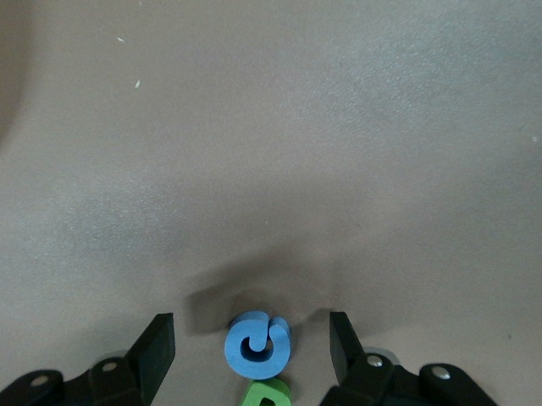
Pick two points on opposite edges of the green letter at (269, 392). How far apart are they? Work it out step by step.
Real span ≈ 2.1 cm
Endpoints: (246, 392), (290, 392)
Apparent span = 290 − 246 = 44 px
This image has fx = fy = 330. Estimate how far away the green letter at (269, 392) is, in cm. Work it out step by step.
Distance from the camera = focal length × real span ÷ apparent span = 330 × 2.1 ÷ 44 = 15.8 cm
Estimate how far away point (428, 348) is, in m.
0.157
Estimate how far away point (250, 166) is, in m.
0.149
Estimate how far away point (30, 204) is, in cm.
15.9
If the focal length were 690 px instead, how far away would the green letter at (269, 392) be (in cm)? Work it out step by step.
Distance from the camera = focal length × real span ÷ apparent span = 690 × 2.1 ÷ 44 = 32.9 cm
